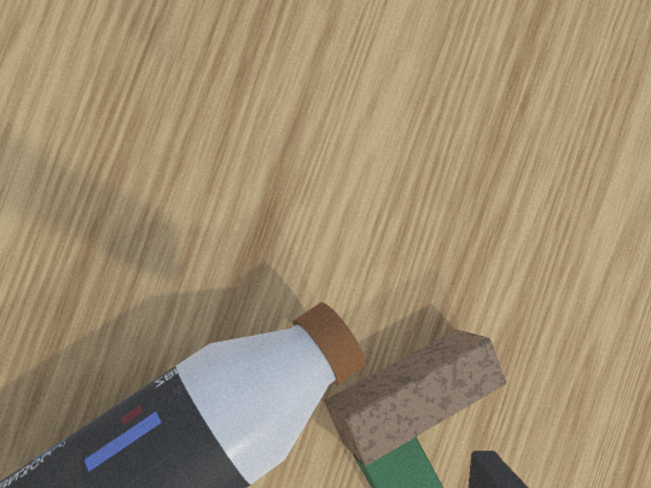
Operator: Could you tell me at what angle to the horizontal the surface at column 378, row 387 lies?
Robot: 90 deg.
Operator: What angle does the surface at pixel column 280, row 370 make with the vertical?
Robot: 56 deg.
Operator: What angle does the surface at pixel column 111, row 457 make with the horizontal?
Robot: 42 deg.
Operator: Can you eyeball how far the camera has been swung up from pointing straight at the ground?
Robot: 20 deg.
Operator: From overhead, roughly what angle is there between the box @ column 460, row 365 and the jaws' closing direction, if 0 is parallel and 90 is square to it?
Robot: 24 deg.
